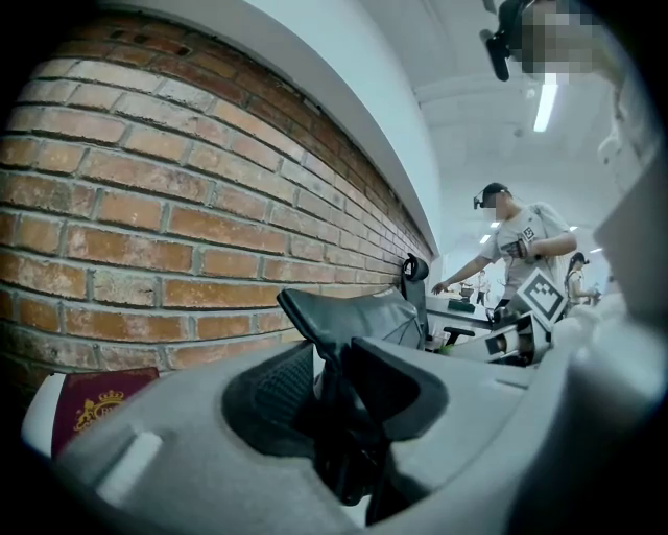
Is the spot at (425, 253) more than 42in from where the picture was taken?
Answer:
Yes
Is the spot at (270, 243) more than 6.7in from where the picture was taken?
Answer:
Yes
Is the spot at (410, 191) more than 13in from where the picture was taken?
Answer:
Yes
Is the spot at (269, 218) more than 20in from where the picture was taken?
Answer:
No
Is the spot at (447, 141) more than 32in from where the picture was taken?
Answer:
Yes
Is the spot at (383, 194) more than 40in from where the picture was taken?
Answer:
No
